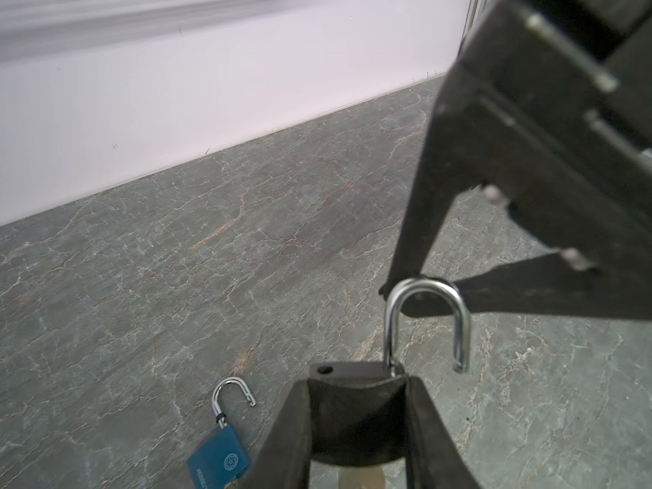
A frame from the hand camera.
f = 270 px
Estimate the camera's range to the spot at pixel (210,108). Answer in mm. 500 mm from the camera.
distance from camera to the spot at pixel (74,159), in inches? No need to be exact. That's 18 in.
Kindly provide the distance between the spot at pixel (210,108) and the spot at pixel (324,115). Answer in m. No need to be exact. Around 0.21 m.
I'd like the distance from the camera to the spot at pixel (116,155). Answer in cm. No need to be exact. Approximately 48 cm.
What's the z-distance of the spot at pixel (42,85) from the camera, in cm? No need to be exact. It's about 40 cm away.
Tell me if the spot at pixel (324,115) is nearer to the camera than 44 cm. No.
